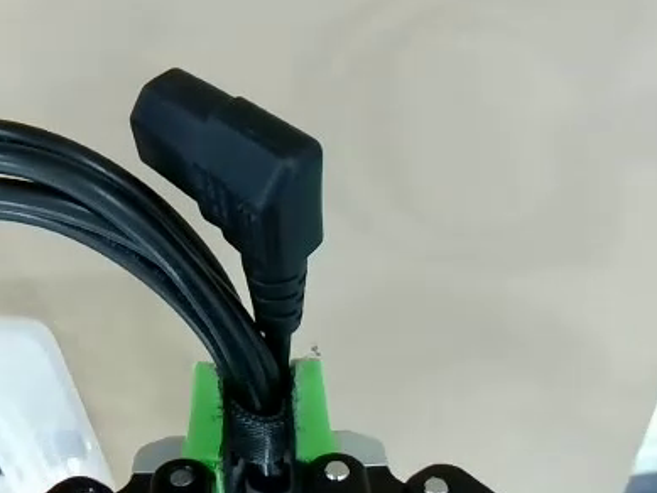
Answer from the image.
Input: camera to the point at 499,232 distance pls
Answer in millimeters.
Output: 335 mm
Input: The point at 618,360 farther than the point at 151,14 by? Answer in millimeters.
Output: 79 mm
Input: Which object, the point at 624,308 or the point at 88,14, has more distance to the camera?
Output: the point at 624,308
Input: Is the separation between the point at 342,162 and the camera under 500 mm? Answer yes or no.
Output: yes
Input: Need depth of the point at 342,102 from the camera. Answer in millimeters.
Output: 308 mm
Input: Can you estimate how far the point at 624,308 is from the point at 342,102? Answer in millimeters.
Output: 215 mm
